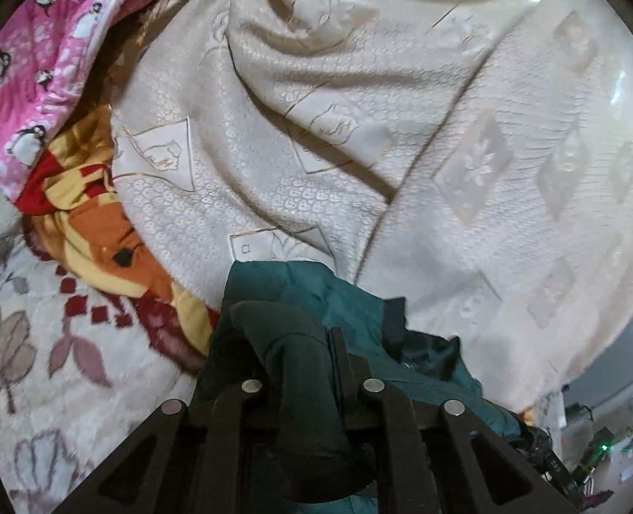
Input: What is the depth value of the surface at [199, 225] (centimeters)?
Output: About 25.9 centimeters
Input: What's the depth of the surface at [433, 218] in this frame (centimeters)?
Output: About 28.2 centimeters
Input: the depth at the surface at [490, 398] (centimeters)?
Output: About 38.3 centimeters
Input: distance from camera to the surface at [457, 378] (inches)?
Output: About 13.2 inches
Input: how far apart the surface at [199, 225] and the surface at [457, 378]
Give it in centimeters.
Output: About 41.8 centimeters
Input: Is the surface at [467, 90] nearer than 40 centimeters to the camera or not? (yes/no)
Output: Yes
